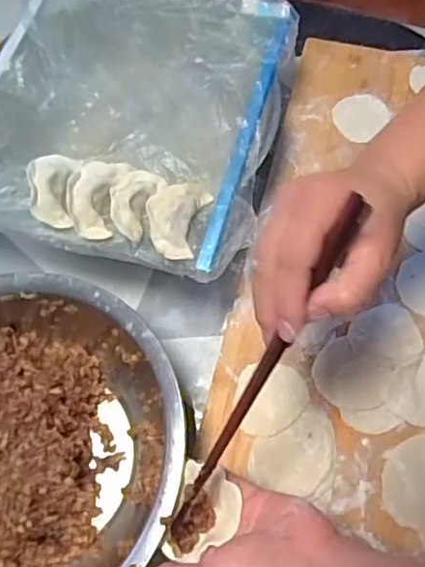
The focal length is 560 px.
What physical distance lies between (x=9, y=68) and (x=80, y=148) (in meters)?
0.121

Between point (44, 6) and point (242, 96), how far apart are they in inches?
9.58

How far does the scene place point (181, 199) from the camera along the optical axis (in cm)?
46.1

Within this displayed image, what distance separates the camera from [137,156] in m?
0.497

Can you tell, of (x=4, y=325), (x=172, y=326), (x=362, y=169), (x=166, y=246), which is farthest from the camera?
(x=172, y=326)

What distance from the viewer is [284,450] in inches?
18.90

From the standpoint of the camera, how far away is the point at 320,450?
1.574ft

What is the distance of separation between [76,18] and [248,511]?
1.631 ft

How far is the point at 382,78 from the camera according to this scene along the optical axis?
633 millimetres

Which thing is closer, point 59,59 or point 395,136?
point 395,136

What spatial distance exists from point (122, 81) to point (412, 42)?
1.268ft

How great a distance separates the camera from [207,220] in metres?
0.477

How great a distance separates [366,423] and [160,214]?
0.825ft

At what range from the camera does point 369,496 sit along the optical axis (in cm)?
46.7

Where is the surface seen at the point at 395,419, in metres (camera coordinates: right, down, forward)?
(0.160, 0.118, 0.488)

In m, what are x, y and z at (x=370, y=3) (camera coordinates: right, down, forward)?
(0.353, -0.626, 1.202)

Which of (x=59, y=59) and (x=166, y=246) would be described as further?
(x=59, y=59)

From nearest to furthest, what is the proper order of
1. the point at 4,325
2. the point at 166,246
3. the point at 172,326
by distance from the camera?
1. the point at 166,246
2. the point at 4,325
3. the point at 172,326

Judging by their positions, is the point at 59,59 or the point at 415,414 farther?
the point at 59,59

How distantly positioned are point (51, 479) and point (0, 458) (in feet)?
0.145

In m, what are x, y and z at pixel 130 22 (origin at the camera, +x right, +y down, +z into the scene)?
(-0.083, -0.268, 0.568)

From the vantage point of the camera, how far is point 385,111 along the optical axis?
2.021 ft

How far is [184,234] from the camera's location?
1.527 feet
